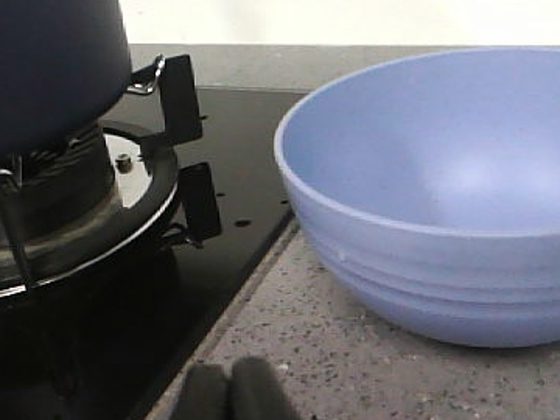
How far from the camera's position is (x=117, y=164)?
1.348ft

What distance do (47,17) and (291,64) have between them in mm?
275

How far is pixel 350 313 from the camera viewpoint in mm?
305

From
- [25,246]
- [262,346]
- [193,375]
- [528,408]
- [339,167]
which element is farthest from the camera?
[25,246]

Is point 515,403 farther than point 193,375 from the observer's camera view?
Yes

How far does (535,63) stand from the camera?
32.5cm

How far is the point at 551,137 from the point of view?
32.9 centimetres

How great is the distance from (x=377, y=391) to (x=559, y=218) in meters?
0.113

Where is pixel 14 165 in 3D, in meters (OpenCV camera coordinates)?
(-0.115, -0.019, 0.326)

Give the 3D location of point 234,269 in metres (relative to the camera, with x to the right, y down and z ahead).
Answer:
(-0.020, 0.026, 0.335)

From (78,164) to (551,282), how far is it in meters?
0.230

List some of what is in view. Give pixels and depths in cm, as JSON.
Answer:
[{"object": "light-blue bowl", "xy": [511, 204], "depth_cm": 33.2}]

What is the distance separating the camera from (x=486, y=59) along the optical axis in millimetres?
332

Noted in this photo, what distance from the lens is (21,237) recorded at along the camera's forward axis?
0.347 meters

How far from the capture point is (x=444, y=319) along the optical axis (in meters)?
0.239

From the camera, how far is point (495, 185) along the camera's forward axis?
33.9cm

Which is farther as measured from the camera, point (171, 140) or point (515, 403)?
point (171, 140)

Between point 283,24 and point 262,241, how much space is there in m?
0.289
